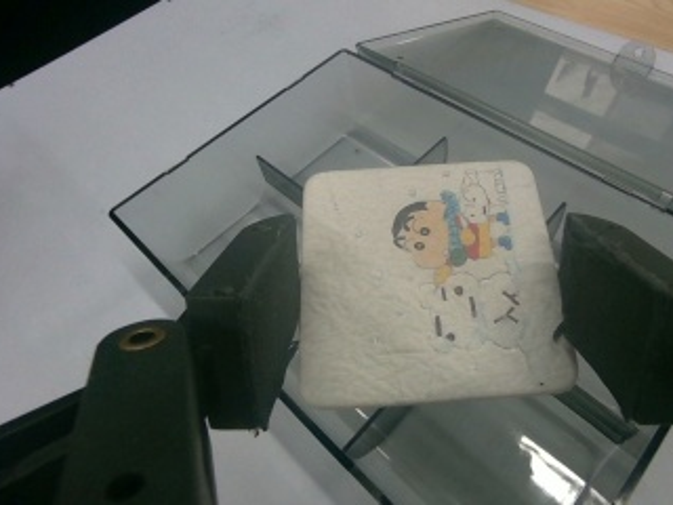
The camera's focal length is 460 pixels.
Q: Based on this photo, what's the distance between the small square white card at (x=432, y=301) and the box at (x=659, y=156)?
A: 17.8 centimeters
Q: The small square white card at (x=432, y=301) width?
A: 5.2 centimeters
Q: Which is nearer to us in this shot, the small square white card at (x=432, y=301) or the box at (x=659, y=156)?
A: the small square white card
